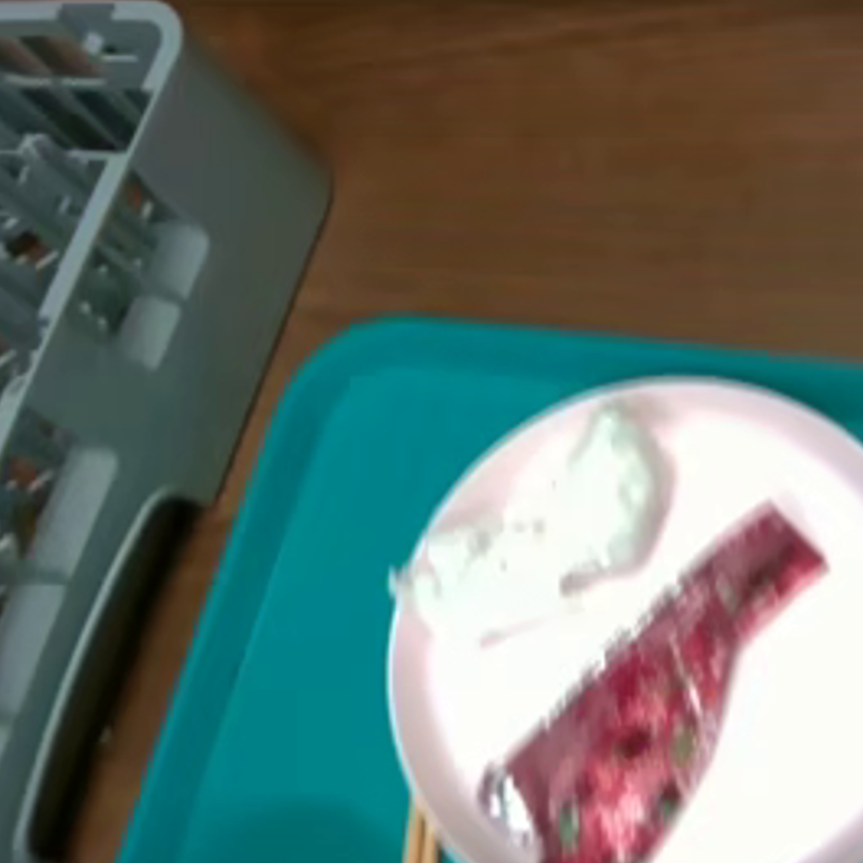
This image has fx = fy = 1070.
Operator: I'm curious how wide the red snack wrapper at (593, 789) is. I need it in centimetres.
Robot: It measures about 4.5 centimetres.
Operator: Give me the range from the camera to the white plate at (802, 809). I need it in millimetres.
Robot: Approximately 324 millimetres.
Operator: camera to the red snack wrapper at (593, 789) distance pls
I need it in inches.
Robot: 13.2 inches.
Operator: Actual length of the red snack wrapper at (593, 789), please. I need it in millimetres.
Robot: I'd guess 131 millimetres.
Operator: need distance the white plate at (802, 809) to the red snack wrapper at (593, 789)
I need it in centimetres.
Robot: Roughly 6.4 centimetres in a straight line.
